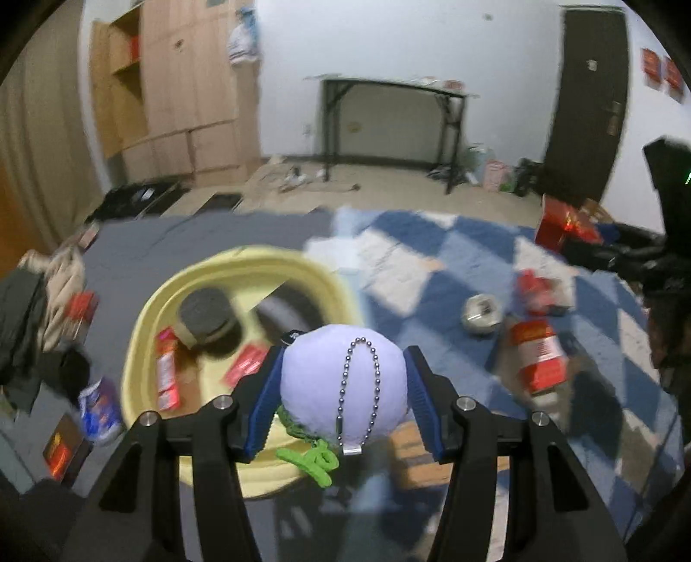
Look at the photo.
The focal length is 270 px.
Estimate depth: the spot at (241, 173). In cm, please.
Around 163.2 centimetres
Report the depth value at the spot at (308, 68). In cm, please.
Around 142.8 centimetres
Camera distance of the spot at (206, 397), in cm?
Around 23.0 centimetres
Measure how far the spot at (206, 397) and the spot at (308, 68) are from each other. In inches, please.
Around 80.5 inches
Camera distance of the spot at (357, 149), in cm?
Around 187.4 centimetres
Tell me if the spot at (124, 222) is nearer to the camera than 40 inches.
Yes
